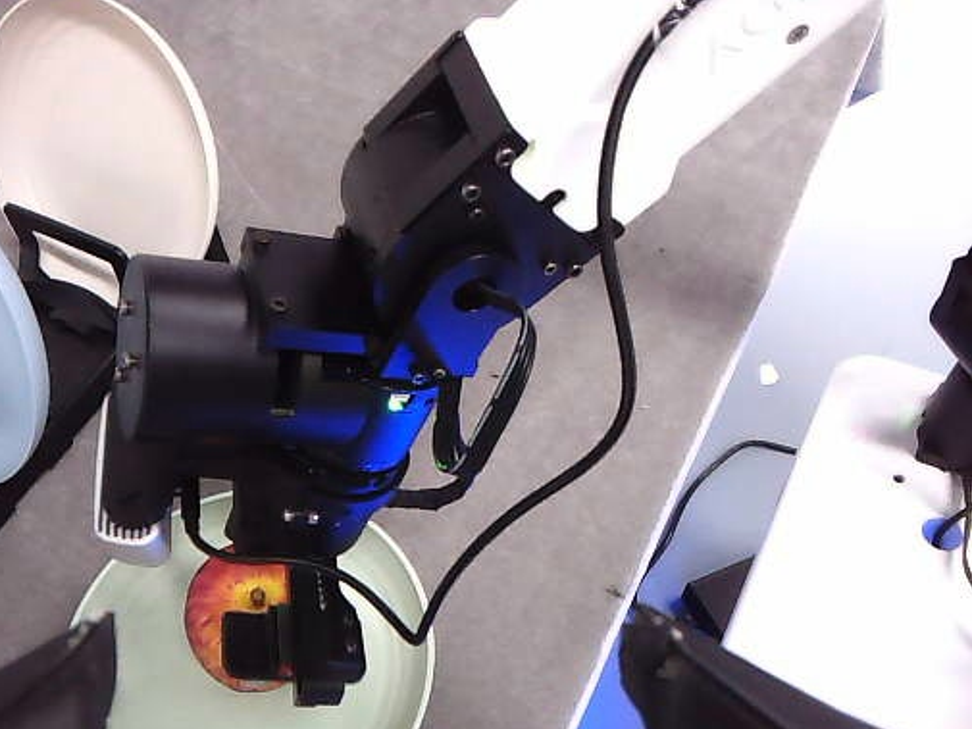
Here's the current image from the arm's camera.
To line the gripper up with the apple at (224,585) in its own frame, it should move 7.3 centimetres left and 13.7 centimetres down.
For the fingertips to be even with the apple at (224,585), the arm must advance 26.7 centimetres.
